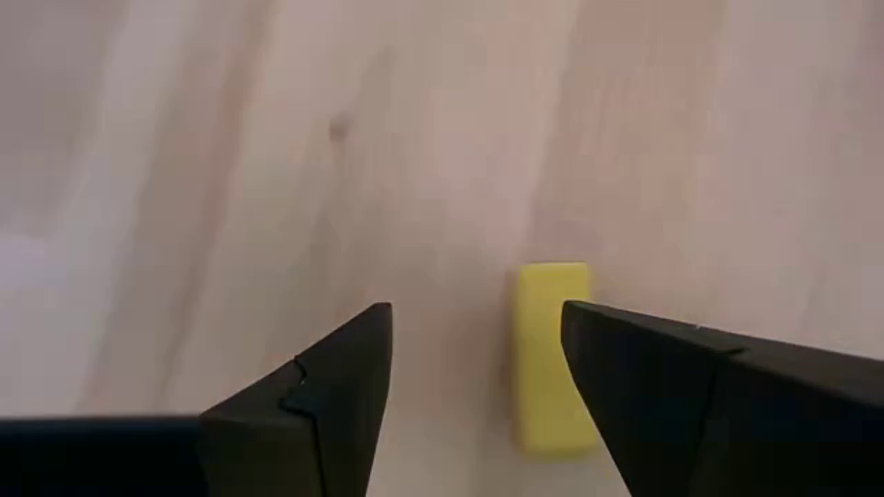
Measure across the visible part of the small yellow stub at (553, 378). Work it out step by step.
Physical size: about 5.3 cm
Edges: (549, 262), (556, 455)
Size in the image = sqrt((556 - 549)^2 + (455 - 262)^2) = 193 px
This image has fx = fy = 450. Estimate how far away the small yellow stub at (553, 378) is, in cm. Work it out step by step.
Depth = focal length * physical size / size in the image = 450 * 5.3 / 193 = 12.4 cm
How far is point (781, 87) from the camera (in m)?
0.140
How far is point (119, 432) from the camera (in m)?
0.034
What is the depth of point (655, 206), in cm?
13.5
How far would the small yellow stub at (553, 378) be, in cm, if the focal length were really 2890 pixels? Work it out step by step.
Depth = focal length * physical size / size in the image = 2890 * 5.3 / 193 = 79.4 cm
